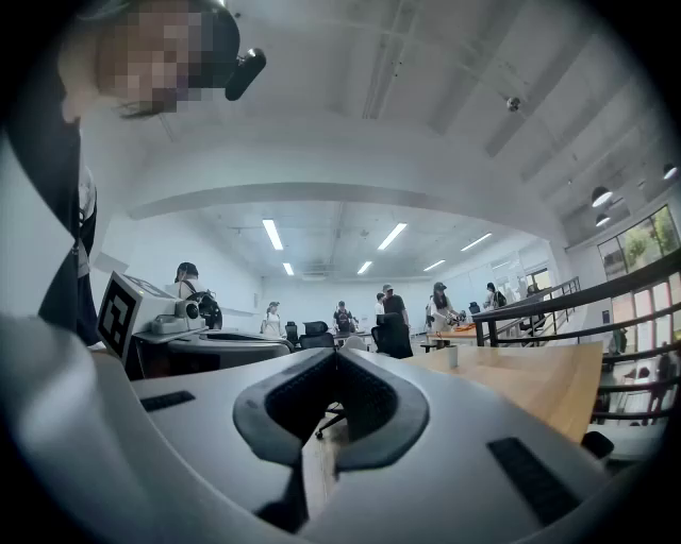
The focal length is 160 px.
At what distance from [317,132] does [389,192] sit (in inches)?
41.61

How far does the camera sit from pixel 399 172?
1.414m

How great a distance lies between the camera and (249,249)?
4.774 meters

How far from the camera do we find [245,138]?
126.8 centimetres

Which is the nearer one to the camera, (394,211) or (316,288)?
(394,211)

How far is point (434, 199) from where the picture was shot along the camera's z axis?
1.461 meters

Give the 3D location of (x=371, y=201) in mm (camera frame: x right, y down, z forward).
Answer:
(305, -683, 1493)

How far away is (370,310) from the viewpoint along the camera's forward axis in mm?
6570

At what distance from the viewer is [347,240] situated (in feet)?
17.003

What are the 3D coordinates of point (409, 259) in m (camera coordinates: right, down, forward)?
(3.156, -0.503, 7.089)

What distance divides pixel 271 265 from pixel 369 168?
5717 mm

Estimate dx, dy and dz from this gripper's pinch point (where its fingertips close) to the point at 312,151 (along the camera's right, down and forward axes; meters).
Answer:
(-0.266, -1.198, 1.217)

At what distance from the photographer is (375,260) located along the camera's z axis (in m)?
6.972

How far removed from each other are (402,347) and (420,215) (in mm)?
3854

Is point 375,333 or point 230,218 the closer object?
point 375,333

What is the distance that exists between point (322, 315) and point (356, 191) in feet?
18.788

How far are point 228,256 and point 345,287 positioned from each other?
449.7 cm

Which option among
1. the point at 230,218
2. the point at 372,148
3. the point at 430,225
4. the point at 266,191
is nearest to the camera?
the point at 266,191

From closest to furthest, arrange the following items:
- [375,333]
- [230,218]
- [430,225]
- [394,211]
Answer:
[375,333]
[230,218]
[394,211]
[430,225]

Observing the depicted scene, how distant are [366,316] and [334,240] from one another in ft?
11.366

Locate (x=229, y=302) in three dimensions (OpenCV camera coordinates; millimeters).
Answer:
(-3255, 927, 4111)

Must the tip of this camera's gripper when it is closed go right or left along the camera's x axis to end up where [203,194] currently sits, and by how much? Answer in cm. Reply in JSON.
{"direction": "left", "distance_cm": 123.6}

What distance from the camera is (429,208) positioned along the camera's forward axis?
5.313ft

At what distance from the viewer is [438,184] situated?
58.48 inches

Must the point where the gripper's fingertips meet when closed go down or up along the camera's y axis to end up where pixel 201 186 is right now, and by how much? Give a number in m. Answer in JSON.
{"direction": "up", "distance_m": 0.814}

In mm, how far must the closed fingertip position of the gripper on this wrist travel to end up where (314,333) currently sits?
1878

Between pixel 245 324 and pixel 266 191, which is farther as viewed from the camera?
pixel 245 324
